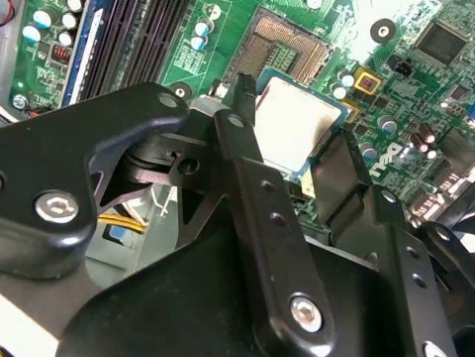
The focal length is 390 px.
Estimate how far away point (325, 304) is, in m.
0.07
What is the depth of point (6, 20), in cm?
19.2
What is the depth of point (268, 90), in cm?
14.3
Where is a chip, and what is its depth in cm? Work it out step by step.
Position in the image: (441, 44)
Edges: (432, 58), (450, 29)
Size in pixels = √((450 - 432)² + (58 - 29)²) = 34 px
Real size ≈ 1.6 cm
Distance from the camera = focal length · real size / size in pixels = 390 · 1.6 / 34 = 18.4 cm
